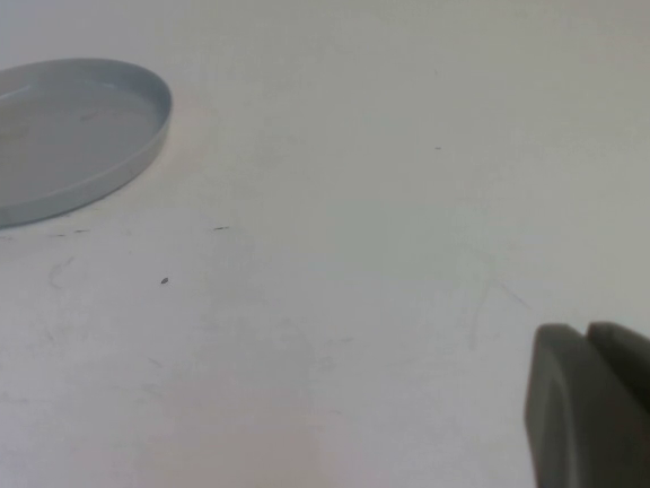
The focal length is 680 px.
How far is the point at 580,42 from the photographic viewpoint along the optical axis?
1.786 feet

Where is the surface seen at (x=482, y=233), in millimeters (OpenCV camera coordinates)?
(85, -6, 368)

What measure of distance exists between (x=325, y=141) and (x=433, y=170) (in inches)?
3.03

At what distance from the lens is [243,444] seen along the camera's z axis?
0.274m

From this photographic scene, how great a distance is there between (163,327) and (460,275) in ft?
0.488

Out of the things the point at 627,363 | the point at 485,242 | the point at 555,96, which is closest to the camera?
the point at 627,363

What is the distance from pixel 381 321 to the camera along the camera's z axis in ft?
1.058

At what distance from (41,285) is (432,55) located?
0.341 m

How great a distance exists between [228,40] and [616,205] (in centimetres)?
35.3

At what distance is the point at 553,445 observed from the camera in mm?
106

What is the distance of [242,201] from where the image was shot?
0.404m

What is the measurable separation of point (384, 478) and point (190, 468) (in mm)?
75

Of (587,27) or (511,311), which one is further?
(587,27)

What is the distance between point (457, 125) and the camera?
457mm

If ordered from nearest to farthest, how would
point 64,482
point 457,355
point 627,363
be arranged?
point 627,363 < point 64,482 < point 457,355

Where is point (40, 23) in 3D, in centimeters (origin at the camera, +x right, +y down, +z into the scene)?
(-26.4, -20.5, 64.3)

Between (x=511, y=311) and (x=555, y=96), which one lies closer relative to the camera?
(x=511, y=311)

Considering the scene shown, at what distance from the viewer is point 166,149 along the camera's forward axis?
17.87 inches

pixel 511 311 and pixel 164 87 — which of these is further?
pixel 164 87

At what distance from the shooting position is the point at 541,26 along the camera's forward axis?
0.572 m

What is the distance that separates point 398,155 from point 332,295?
0.434ft

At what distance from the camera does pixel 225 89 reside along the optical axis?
51.7 centimetres

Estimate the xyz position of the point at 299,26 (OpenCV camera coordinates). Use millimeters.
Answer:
(-22, -190, 603)
